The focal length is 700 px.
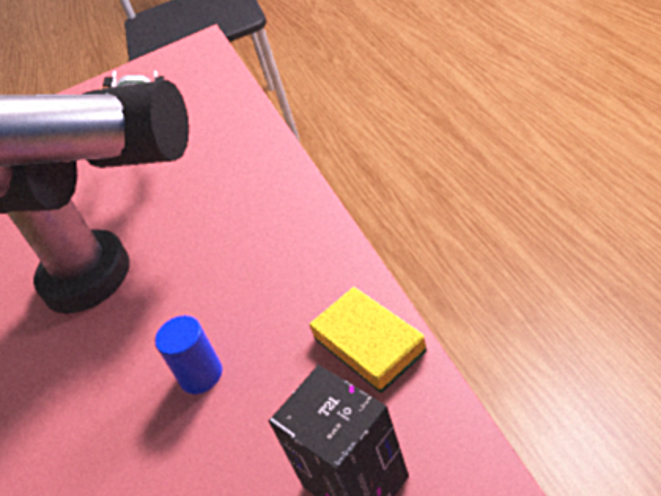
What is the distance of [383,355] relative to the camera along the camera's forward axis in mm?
698

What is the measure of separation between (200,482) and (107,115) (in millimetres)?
399

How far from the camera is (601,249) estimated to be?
1.750 meters

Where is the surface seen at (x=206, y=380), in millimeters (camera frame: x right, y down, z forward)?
(-131, 139, 733)

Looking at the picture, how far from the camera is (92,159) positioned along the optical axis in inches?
31.62

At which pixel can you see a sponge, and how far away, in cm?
(369, 339), 71.4 cm

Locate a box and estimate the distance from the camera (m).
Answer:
[342,447], 0.540 m

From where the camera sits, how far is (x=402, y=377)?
2.320ft

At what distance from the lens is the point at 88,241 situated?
86.0 cm

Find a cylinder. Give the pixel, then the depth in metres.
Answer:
[189,355], 0.700 metres

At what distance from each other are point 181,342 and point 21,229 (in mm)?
271

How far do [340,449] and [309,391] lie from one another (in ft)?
0.194

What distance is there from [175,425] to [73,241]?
272 millimetres

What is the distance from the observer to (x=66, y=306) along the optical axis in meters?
0.858

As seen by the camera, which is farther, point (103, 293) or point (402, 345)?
point (103, 293)

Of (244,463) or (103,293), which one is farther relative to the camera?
(103,293)

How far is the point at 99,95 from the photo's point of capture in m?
0.769

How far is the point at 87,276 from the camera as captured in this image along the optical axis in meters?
0.864

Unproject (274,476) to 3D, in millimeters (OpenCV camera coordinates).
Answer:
(-53, 212, 661)
